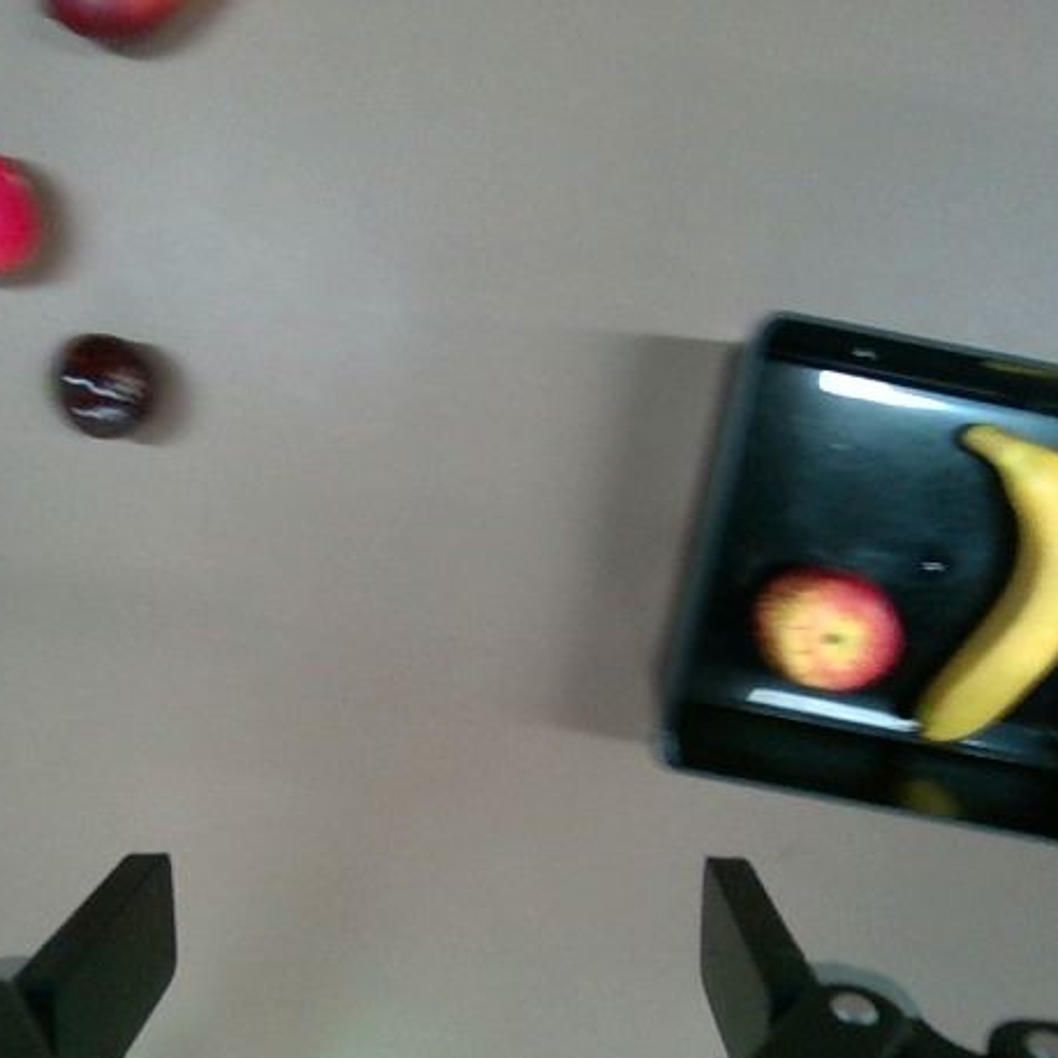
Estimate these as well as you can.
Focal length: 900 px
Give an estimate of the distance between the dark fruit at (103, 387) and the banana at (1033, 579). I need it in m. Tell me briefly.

The distance from the dark fruit at (103, 387) to the banana at (1033, 579) is 0.544 metres.

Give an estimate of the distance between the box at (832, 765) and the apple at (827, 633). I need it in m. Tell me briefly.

The distance from the box at (832, 765) to the apple at (827, 633) is 0.087 metres.

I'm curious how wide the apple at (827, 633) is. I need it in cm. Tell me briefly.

The apple at (827, 633) measures 8.1 centimetres across.

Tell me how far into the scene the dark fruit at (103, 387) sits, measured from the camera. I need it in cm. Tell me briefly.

Along the camera's viewing axis, the dark fruit at (103, 387) is 51.0 centimetres out.

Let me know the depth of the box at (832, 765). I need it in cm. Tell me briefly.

Looking through the camera, the box at (832, 765) is about 52.3 centimetres away.

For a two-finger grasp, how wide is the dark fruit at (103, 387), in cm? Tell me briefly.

A grasp on the dark fruit at (103, 387) requires a jaw opening of about 5.5 centimetres.

